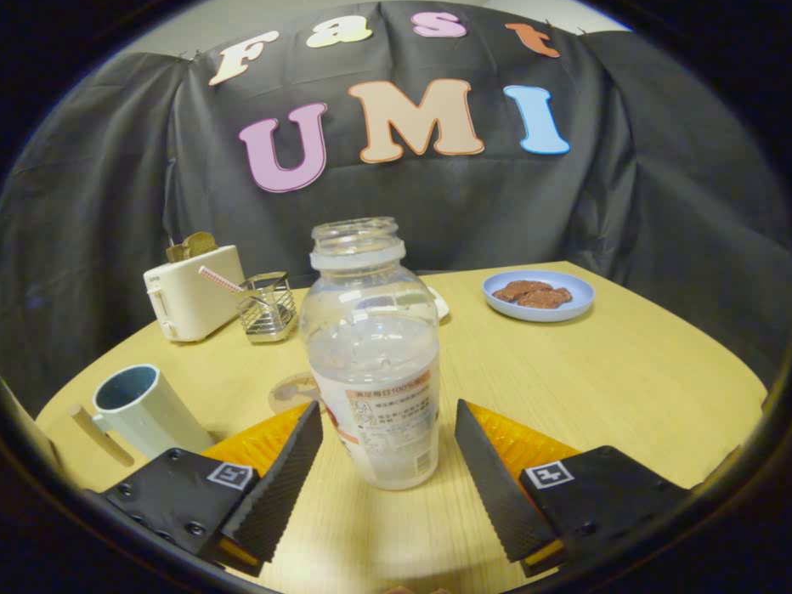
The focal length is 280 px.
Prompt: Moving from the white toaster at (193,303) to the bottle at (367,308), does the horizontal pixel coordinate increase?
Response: yes

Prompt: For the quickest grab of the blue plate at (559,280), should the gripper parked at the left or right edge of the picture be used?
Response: right

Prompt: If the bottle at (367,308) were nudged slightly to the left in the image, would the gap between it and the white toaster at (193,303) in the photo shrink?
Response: yes

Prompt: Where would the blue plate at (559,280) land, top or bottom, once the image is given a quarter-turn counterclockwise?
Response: top

